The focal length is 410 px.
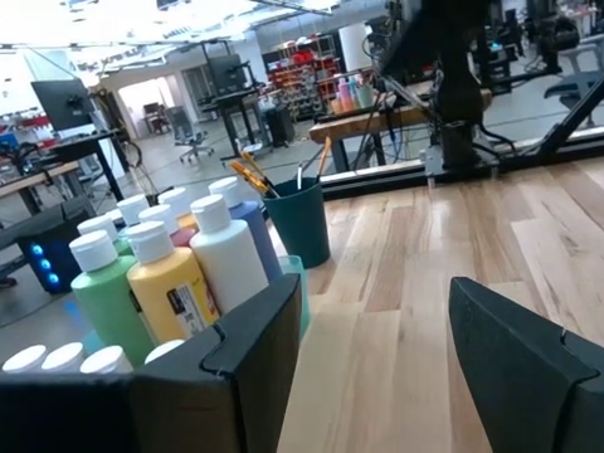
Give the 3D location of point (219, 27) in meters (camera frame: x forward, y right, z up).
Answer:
(4.334, -0.843, 2.073)

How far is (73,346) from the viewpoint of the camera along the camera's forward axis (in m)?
0.267

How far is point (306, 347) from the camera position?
1.163 ft

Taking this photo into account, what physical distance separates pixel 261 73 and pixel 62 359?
456.2 centimetres

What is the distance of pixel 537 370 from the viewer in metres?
0.063

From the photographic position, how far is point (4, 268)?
3.193 meters

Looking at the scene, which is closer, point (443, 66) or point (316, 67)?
point (443, 66)

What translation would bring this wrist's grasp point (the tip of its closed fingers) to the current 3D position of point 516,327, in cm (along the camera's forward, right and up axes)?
(-3.7, 1.8, 0.1)

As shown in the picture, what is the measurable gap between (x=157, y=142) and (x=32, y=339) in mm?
2462

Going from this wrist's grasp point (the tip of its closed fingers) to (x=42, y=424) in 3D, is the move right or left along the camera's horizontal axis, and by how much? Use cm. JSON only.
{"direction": "left", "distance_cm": 4.4}

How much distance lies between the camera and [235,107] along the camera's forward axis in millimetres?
4488

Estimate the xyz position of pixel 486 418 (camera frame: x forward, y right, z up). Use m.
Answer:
(0.082, 0.039, -0.041)

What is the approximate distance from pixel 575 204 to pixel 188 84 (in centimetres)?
450.9

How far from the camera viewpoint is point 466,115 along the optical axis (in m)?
0.628

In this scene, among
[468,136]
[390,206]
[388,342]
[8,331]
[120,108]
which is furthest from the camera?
[120,108]

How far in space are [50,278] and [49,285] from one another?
0.053 metres

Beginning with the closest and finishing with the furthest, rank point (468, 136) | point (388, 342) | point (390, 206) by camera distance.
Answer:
point (388, 342)
point (390, 206)
point (468, 136)

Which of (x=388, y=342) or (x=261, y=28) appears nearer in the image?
(x=388, y=342)

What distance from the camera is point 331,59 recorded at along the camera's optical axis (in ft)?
14.381

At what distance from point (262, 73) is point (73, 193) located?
2.265 m

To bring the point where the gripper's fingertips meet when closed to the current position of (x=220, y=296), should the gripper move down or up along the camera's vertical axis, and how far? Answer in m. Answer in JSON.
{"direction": "down", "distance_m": 0.033}

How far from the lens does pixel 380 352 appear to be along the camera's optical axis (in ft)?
1.049

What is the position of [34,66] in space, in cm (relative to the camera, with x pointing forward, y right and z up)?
(386.1, -236.0, 142.7)

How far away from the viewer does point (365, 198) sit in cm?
64.2

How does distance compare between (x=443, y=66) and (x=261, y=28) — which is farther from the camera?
(x=261, y=28)

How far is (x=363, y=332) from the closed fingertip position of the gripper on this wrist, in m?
0.254

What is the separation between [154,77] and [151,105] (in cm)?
27.8
